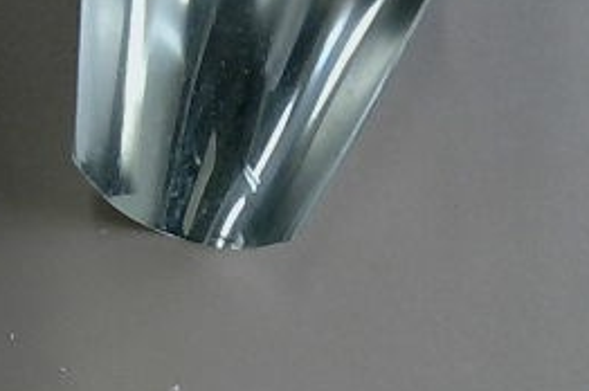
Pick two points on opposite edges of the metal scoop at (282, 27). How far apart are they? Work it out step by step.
Physical size ≈ 9.2 cm
Endpoints: (76, 18), (413, 33)
Size in the image = sqrt((413 - 76)^2 + (33 - 18)^2) = 337 px
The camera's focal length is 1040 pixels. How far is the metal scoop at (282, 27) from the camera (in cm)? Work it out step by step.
Distance from the camera = focal length * physical size / size in the image = 1040 * 9.2 / 337 = 28.4 cm
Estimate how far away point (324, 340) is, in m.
0.33
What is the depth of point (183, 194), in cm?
30.4
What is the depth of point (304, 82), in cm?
29.2
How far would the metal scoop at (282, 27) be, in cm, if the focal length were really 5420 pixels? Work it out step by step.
Distance from the camera = focal length * physical size / size in the image = 5420 * 9.2 / 337 = 148.0 cm
